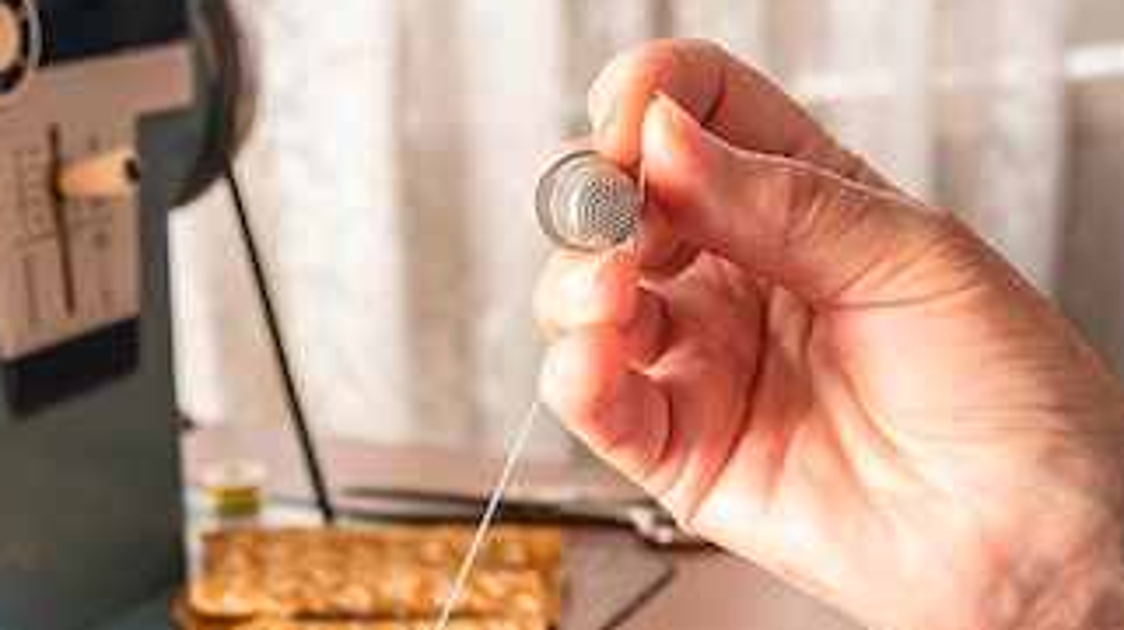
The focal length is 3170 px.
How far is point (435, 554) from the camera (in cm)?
117.6
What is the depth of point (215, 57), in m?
1.181
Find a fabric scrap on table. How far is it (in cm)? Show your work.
Position in the image: (365, 593)
Opposite edges: (180, 607), (558, 582)
Span in pixels = sqrt((558 - 180)**2 + (607 - 582)**2) = 379 px
True span ~ 13.7 cm
Distance from the camera = focal length * true span / span in pixels = 3170 * 13.7 / 379 = 114.6 cm
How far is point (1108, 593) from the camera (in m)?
0.936
